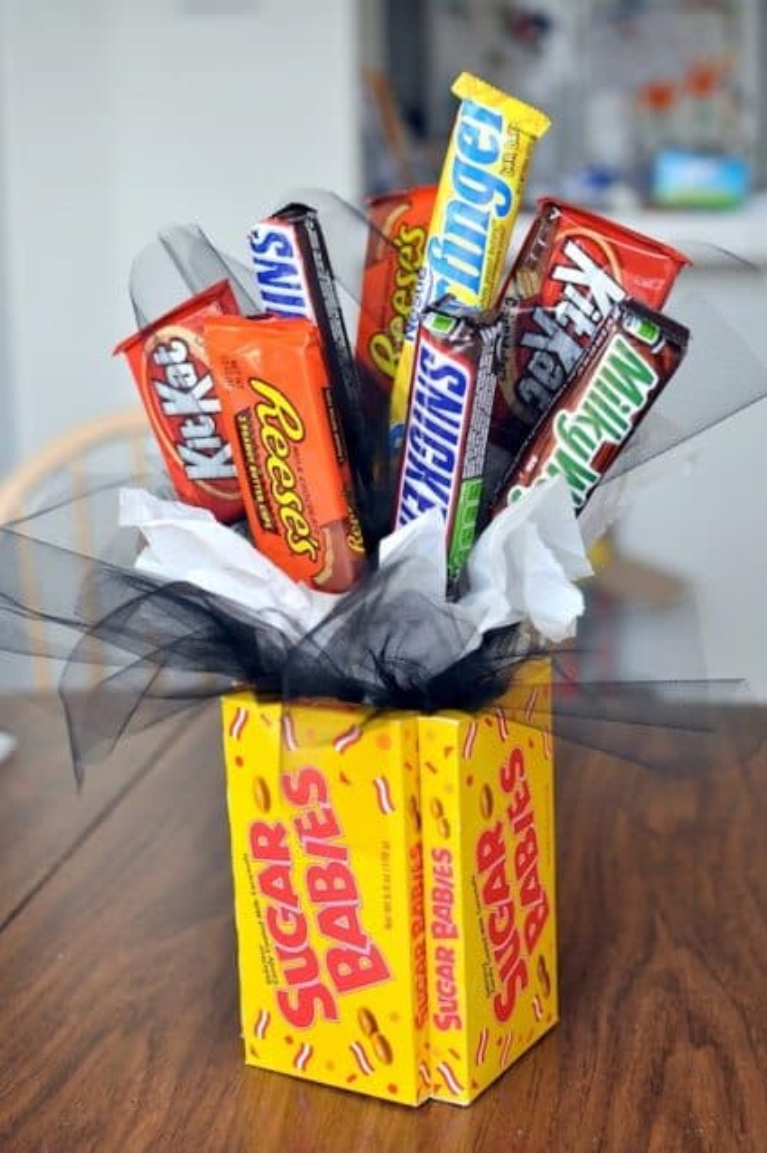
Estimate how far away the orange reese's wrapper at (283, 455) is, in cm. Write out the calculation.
Opposite edges: (256, 318), (322, 591)
Real size ≈ 11.1 cm
Apparent size = √((322 − 256)² + (591 − 318)²) = 281 px
Focal length ≈ 2580 px
Depth = focal length × real size / apparent size = 2580 × 11.1 / 281 = 101.9 cm
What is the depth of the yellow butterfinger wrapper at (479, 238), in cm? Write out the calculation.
Opposite edges: (472, 74), (397, 451)
Real size ≈ 15.4 cm
Apparent size = √((472 − 397)² + (451 − 74)²) = 384 px
Depth = focal length × real size / apparent size = 2580 × 15.4 / 384 = 103.5 cm
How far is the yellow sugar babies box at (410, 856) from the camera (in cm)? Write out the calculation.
Opposite edges: (394, 716), (396, 1103)
Real size ≈ 15.8 cm
Apparent size = √((396 − 394)² + (1103 − 716)²) = 387 px
Depth = focal length × real size / apparent size = 2580 × 15.8 / 387 = 105.3 cm
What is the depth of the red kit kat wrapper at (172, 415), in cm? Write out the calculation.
Opposite edges: (159, 317), (244, 515)
Real size ≈ 9.0 cm
Apparent size = √((244 − 159)² + (515 − 317)²) = 215 px
Depth = focal length × real size / apparent size = 2580 × 9.0 / 215 = 108.0 cm
